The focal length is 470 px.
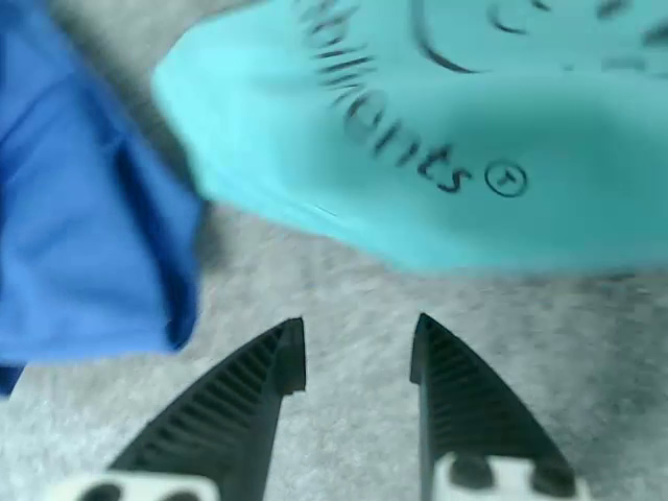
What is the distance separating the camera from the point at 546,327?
222 mm

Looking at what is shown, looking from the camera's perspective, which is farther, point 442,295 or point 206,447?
point 442,295

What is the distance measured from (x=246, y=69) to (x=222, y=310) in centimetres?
11.0

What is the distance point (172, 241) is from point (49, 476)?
17.3 centimetres

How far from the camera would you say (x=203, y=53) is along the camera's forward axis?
19.1 centimetres

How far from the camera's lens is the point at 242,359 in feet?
0.370

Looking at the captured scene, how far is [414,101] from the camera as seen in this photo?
18.2 centimetres

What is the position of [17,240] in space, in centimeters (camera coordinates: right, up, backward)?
(-12.0, 0.4, -18.0)

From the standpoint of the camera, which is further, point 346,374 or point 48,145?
point 346,374

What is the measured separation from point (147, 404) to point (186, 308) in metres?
0.086

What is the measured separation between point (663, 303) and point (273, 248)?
0.180 meters

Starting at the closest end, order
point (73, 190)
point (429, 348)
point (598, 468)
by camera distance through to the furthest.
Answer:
point (429, 348)
point (73, 190)
point (598, 468)

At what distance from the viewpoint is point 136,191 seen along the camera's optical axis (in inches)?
7.22

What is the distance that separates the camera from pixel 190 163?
0.208m

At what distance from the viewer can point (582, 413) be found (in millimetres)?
233

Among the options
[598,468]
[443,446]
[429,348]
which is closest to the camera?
[443,446]

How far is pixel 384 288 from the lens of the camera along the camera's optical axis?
220mm

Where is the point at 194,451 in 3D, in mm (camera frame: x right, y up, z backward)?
(-25, -36, -85)

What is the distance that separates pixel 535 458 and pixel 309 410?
0.170 meters

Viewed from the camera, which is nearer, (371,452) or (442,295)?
(442,295)

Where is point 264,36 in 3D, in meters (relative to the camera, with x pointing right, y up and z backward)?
(-0.027, 0.085, -0.187)

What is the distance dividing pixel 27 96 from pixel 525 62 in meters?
0.190

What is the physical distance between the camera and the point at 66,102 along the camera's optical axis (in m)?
0.176
